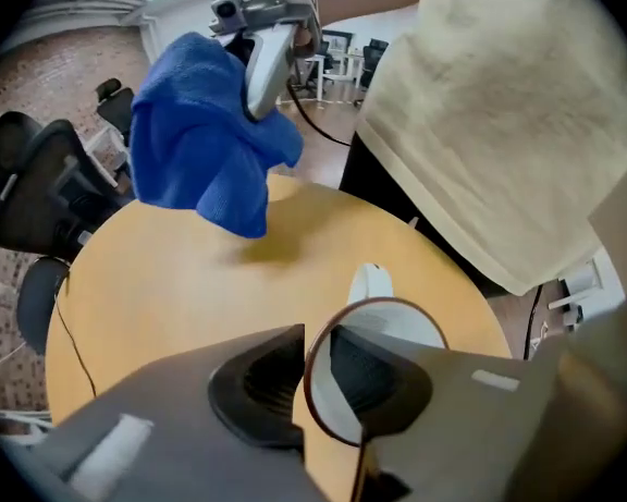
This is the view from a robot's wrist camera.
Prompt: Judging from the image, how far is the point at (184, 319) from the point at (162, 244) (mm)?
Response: 124 millimetres

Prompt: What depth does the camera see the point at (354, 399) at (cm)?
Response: 7.3 centimetres

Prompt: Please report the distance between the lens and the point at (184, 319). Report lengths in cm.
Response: 15.4 centimetres

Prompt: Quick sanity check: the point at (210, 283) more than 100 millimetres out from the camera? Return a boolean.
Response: True

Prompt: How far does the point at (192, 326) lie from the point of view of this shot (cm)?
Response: 15.2 centimetres

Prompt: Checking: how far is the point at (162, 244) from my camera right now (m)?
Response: 0.195 metres

